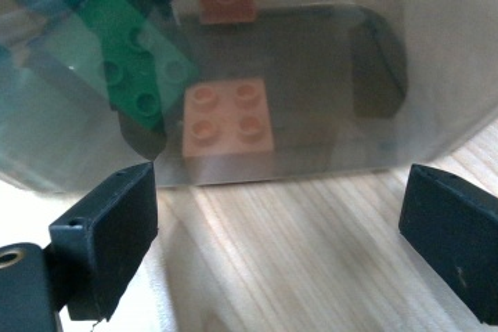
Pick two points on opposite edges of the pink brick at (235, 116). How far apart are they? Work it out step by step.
Actual size ≈ 2.1 cm
Edge pixels: (184, 120), (269, 114)
Size in pixels = sqrt((269 - 184)^2 + (120 - 114)^2) = 85 px
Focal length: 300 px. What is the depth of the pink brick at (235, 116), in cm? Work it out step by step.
Depth = focal length * actual size / size in pixels = 300 * 2.1 / 85 = 7.4 cm
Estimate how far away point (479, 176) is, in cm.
12.3
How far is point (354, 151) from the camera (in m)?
0.109
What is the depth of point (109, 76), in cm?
7.2
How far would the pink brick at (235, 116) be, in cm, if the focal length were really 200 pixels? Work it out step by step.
Depth = focal length * actual size / size in pixels = 200 * 2.1 / 85 = 4.9 cm
